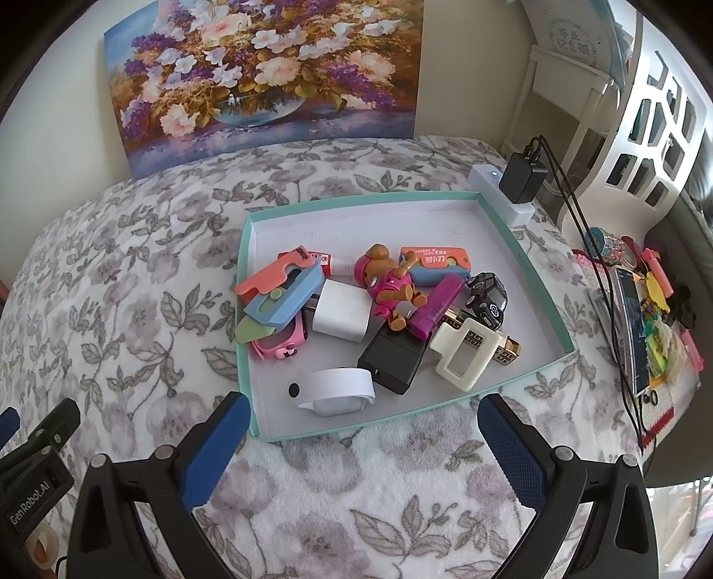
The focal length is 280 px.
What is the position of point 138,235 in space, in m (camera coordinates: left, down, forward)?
(0.334, -0.118, 0.297)

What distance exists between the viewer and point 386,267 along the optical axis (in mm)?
225

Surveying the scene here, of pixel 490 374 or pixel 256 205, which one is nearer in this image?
pixel 490 374

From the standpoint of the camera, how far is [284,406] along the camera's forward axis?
7.98 inches

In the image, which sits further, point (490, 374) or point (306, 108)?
point (306, 108)

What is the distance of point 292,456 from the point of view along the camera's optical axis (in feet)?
0.607

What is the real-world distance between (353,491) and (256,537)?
9.0cm

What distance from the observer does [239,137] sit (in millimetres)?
389

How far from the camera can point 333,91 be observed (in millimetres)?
351

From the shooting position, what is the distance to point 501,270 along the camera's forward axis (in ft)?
0.925

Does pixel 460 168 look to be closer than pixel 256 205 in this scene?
No

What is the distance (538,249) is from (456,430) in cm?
27.0

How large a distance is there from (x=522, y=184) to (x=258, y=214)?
327 mm

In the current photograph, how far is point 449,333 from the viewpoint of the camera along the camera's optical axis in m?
0.205

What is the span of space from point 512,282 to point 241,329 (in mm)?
278

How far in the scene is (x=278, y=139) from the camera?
40.8cm

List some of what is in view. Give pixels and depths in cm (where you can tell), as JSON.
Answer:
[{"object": "black box", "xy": [395, 356], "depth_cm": 19.7}, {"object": "black toy car", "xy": [488, 296], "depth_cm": 20.7}, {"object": "black adapter", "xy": [522, 178], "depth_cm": 27.8}, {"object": "flower painting", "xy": [268, 80]}, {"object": "teal-rimmed tray", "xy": [244, 312], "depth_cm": 21.7}, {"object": "white cube charger", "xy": [341, 310], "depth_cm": 21.2}]

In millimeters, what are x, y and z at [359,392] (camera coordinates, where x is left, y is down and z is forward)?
(1, 51, 174)
